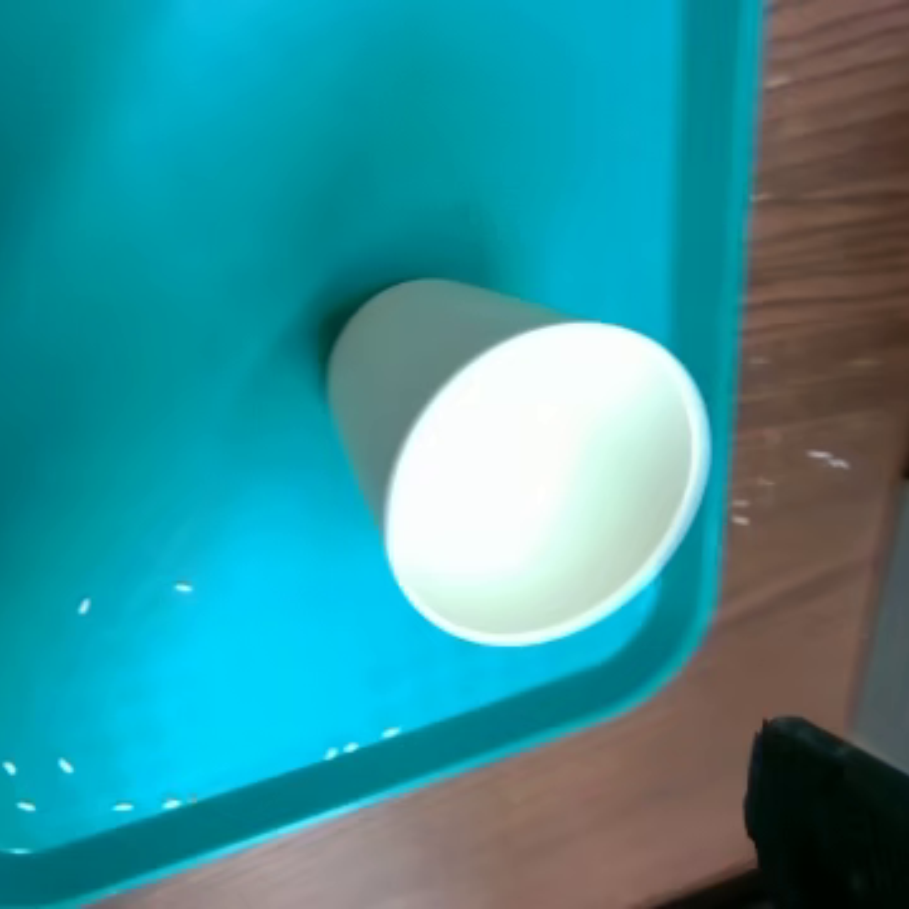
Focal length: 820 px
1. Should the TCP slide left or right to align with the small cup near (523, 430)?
Right.
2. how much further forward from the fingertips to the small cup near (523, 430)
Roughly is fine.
About 0.09 metres.
